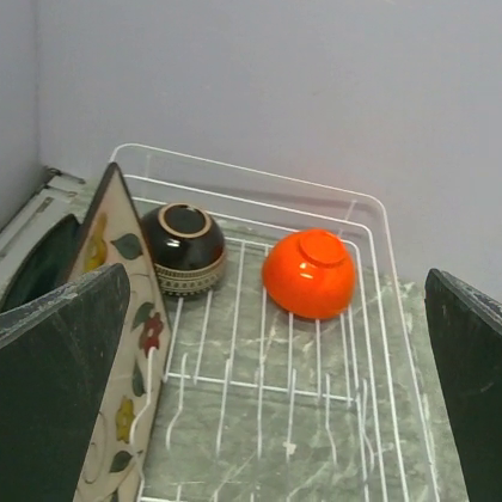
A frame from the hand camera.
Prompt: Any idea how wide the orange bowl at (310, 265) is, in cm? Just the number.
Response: 10.2

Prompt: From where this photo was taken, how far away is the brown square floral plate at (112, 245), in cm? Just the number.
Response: 37.5

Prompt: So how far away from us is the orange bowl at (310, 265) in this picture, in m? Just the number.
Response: 0.554

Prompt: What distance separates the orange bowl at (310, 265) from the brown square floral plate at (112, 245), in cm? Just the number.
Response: 23.4

